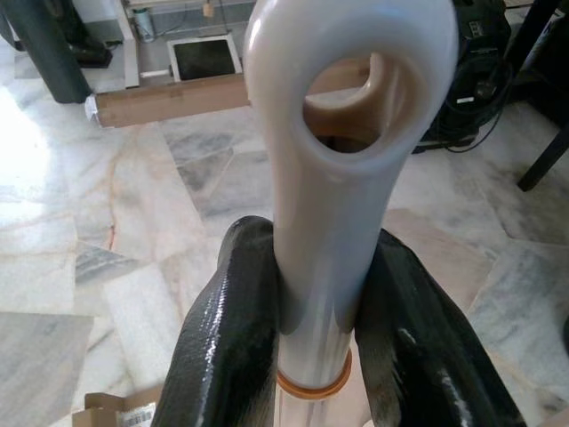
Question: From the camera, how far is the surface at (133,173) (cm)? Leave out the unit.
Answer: 105.8

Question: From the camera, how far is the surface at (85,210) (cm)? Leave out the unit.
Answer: 97.5

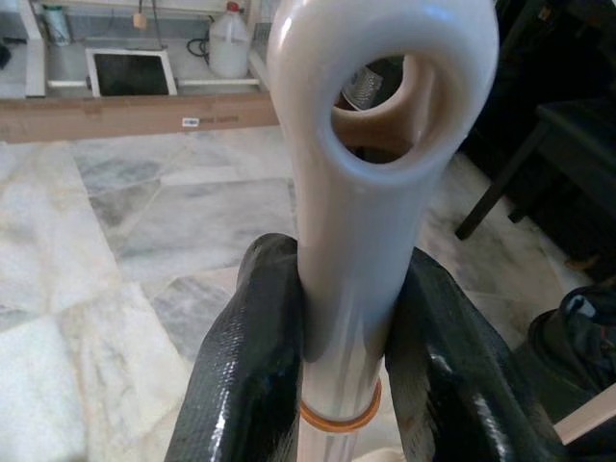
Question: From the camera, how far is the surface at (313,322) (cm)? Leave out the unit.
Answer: 7.8

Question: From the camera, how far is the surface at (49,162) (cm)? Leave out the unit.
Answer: 103.0

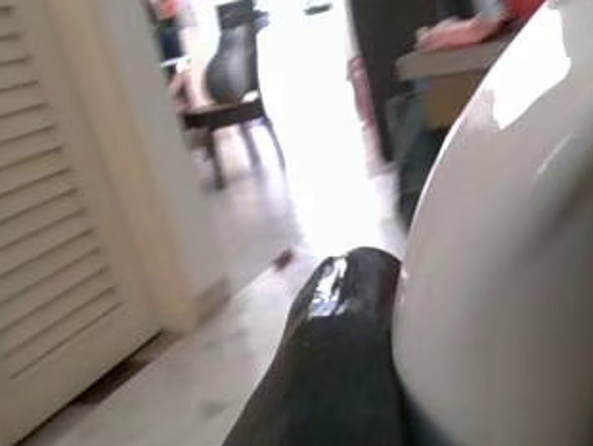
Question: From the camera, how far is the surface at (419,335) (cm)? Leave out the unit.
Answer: 6.2

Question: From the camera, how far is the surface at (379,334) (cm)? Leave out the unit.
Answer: 6.9

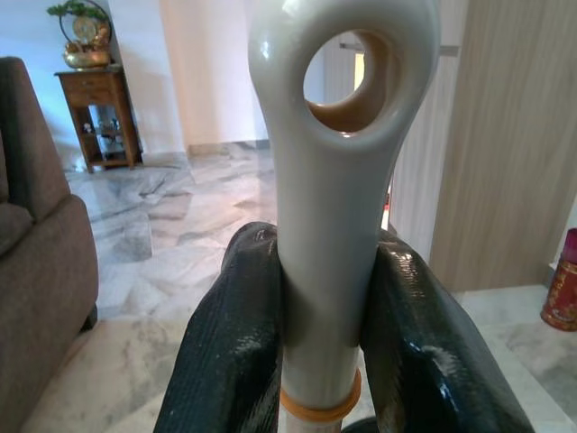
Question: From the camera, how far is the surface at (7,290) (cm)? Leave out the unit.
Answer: 77.2

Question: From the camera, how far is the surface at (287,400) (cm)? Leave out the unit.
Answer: 8.8

